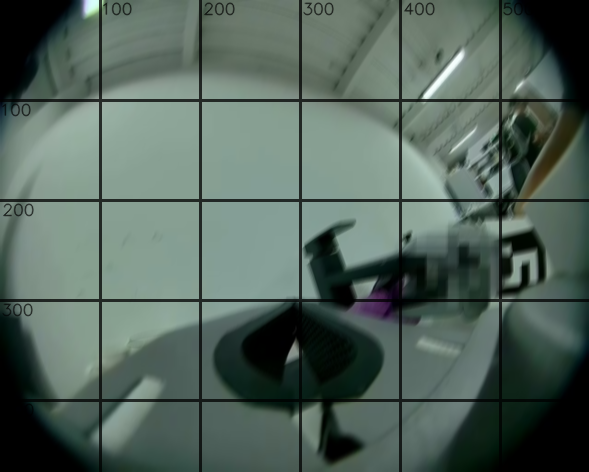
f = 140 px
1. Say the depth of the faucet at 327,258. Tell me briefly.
The faucet at 327,258 sits 0.200m from the camera.
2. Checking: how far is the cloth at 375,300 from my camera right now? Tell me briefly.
The cloth at 375,300 sits 0.134m from the camera.
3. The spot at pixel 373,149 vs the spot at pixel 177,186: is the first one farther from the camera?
Yes.
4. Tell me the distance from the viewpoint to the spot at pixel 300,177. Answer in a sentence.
From the lens, the spot at pixel 300,177 is about 0.355m away.
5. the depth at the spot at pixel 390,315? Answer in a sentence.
The photo places the spot at pixel 390,315 at a depth of 0.131m.
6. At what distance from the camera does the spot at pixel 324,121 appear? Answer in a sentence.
As far as I can tell, the spot at pixel 324,121 is 0.611m from the camera.
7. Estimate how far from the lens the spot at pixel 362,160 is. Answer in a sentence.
From the lens, the spot at pixel 362,160 is about 0.562m away.
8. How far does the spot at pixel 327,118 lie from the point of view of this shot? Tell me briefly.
The spot at pixel 327,118 sits 0.677m from the camera.
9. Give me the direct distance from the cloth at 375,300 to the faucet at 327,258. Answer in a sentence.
Taking depth into account, the cloth at 375,300 and the faucet at 327,258 are 0.087m apart.
